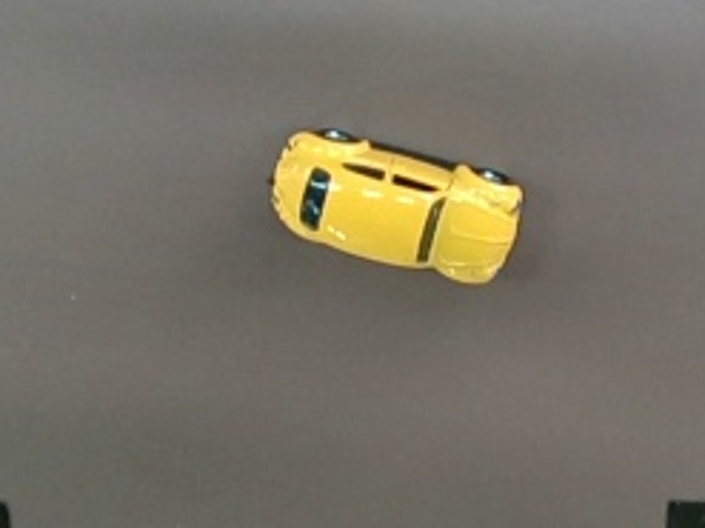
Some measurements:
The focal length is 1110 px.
Determine the physical width of the yellow beetle car.
The yellow beetle car: about 4.9 centimetres.

How long is the yellow beetle car in reality?
Approximately 10.4 centimetres.

camera to the yellow beetle car distance pls
45.6 centimetres.

